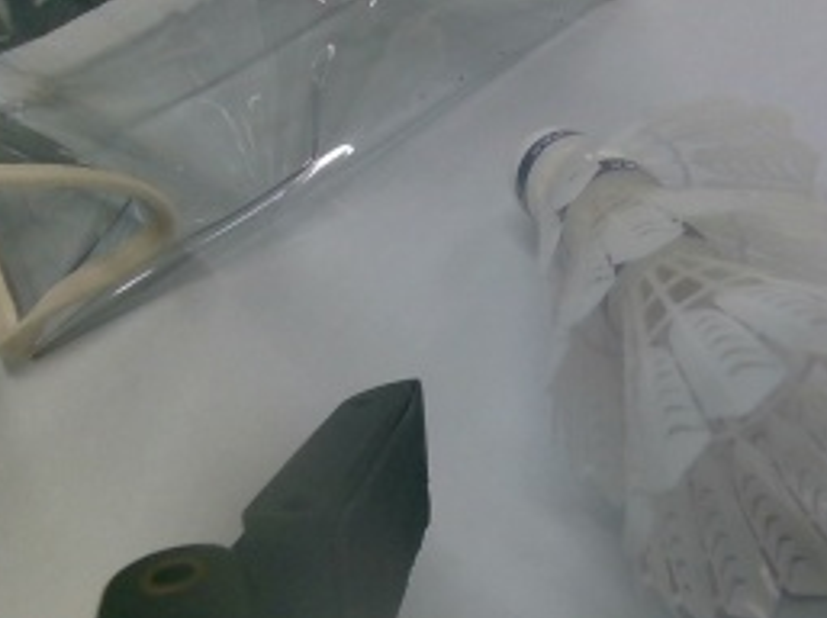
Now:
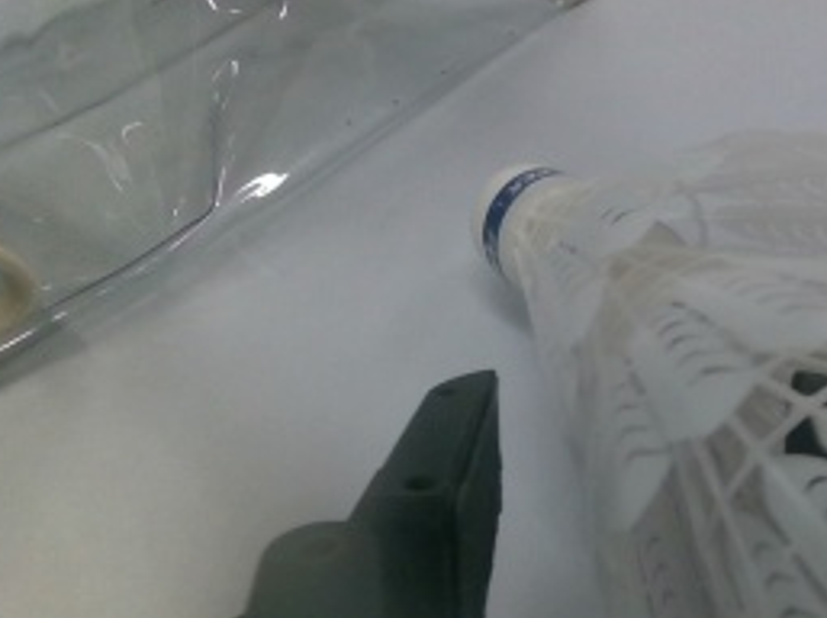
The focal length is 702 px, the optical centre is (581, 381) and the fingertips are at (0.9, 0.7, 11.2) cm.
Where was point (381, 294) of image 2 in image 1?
[439, 234]
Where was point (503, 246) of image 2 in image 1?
[529, 195]
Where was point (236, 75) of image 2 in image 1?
[332, 56]
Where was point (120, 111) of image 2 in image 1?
[244, 82]
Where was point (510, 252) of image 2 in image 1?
[533, 201]
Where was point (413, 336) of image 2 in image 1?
[461, 267]
